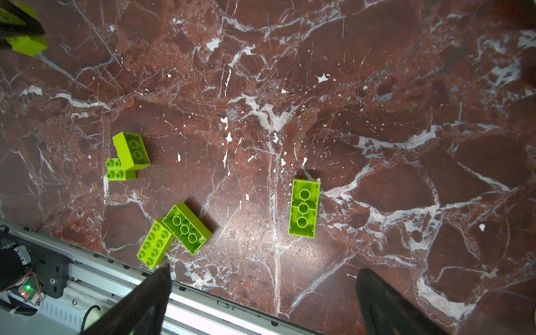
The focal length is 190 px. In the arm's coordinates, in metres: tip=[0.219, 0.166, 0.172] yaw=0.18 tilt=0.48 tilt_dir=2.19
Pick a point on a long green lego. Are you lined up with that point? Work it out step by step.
Long green lego: at (306, 190)
Spot straight below the gripper: (285, 204)
Error right in the picture ≈ 0.026 m
Error up in the picture ≈ 0.022 m
Picture right, in the arm's axes = (cos(yaw), sin(yaw)) = (cos(0.18), sin(0.18)) = (0.984, 0.179)
Picture up, in the arm's axes = (-sin(yaw), cos(yaw)) = (-0.179, 0.984)
Move = error right × picture right + error up × picture up = 0.026 × (0.984, 0.179) + 0.022 × (-0.179, 0.984) = (0.022, 0.026) m
Target = tip + move = (0.219, 0.166) + (0.022, 0.026) = (0.241, 0.192) m
Length of the move = √(0.022² + 0.026²) = 0.034 m
Lined up (within 0.02 m)? 0.034 ≥ 0.02, so no
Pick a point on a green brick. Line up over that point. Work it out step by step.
Green brick: at (181, 221)
Spot straight below the gripper: (285, 204)
Error right in the picture ≈ -0.143 m
Error up in the picture ≈ -0.024 m
Picture right, in the arm's axes = (cos(yaw), sin(yaw)) = (cos(0.18), sin(0.18)) = (0.984, 0.179)
Picture up, in the arm's axes = (-sin(yaw), cos(yaw)) = (-0.179, 0.984)
Move = error right × picture right + error up × picture up = -0.143 × (0.984, 0.179) + (-0.024) × (-0.179, 0.984) = (-0.136, -0.049) m
Target = tip + move = (0.219, 0.166) + (-0.136, -0.049) = (0.083, 0.117) m
Length of the move = √((-0.136)² + (-0.049)²) = 0.145 m
Already lined up (within 0.02 m)? 0.145 ≥ 0.02, so no
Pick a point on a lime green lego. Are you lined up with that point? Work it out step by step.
Lime green lego: at (159, 240)
Spot straight below the gripper: (285, 204)
Error right in the picture ≈ -0.180 m
Error up in the picture ≈ -0.052 m
Picture right, in the arm's axes = (cos(yaw), sin(yaw)) = (cos(0.18), sin(0.18)) = (0.984, 0.179)
Picture up, in the arm's axes = (-sin(yaw), cos(yaw)) = (-0.179, 0.984)
Move = error right × picture right + error up × picture up = -0.180 × (0.984, 0.179) + (-0.052) × (-0.179, 0.984) = (-0.168, -0.083) m
Target = tip + move = (0.219, 0.166) + (-0.168, -0.083) = (0.051, 0.083) m
Length of the move = √((-0.168)² + (-0.083)²) = 0.187 m
Lined up (within 0.02 m)? 0.187 ≥ 0.02, so no
